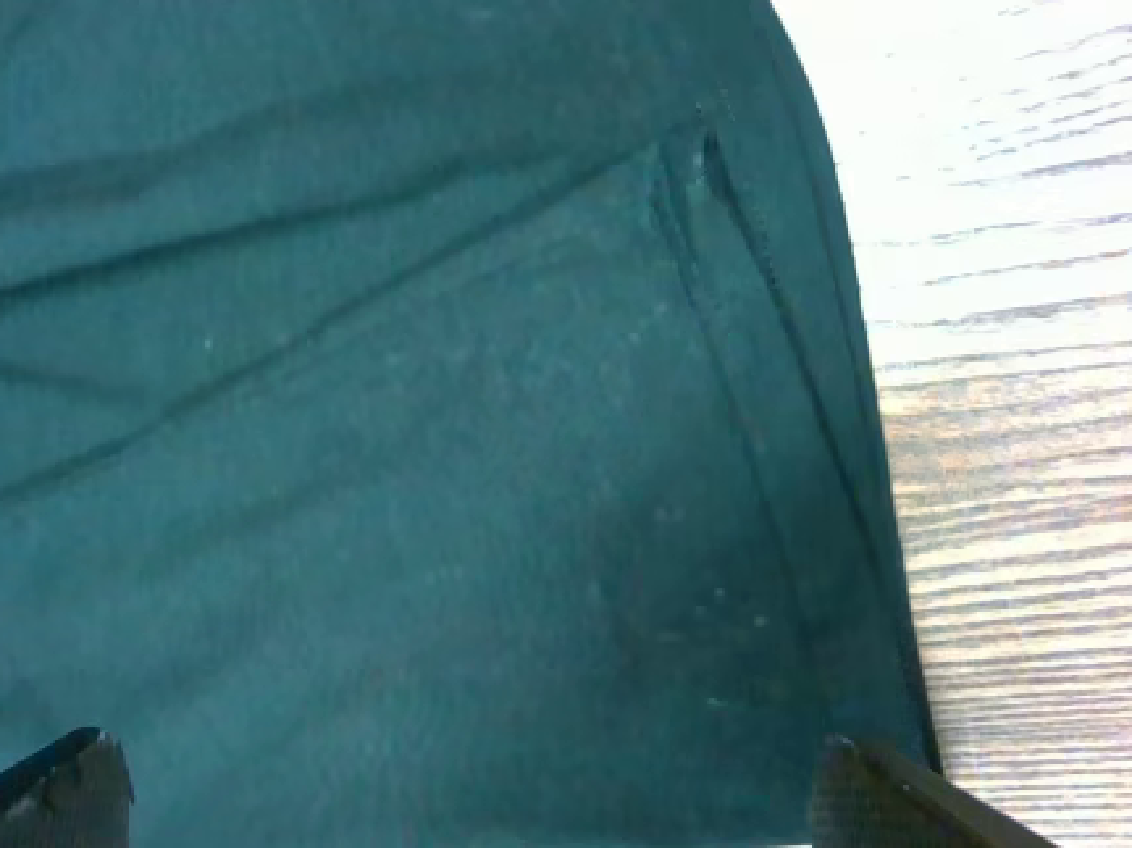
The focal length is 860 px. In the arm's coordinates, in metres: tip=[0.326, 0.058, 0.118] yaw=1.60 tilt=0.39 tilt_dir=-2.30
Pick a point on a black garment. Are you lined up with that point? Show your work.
Black garment: at (284, 431)
Where the gripper would land: (616, 525)
Gap right in the picture ≈ -0.094 m
Gap up in the picture ≈ 0.020 m
Picture right, in the arm's axes = (cos(yaw), sin(yaw)) = (cos(1.60), sin(1.60)) = (-0.029, 1.000)
Picture up, in the arm's axes = (-sin(yaw), cos(yaw)) = (-1.000, -0.029)
Move = gap right * picture right + gap up * picture up = -0.094 * (-0.029, 1.000) + 0.020 * (-1.000, -0.029) = (-0.017, -0.095) m
Target = tip + move = (0.326, 0.058) + (-0.017, -0.095) = (0.309, -0.037) m
Length of the move = sqrt((-0.017)^2 + (-0.095)^2) = 0.097 m
Lined up (within 0.02 m)? 0.097 >= 0.02, so no
